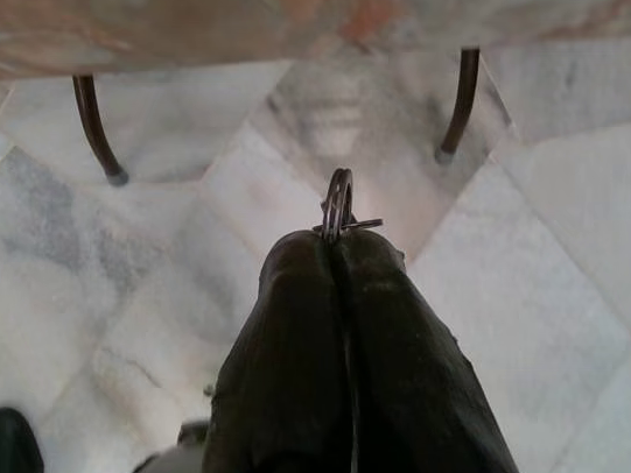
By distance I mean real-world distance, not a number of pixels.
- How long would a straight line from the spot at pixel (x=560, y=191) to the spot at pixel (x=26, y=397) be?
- About 82.2 cm.
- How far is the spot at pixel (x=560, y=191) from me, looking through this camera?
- About 70.0 cm.
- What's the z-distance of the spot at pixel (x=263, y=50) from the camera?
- About 41.2 cm.
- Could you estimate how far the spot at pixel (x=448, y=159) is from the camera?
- About 68.9 cm.
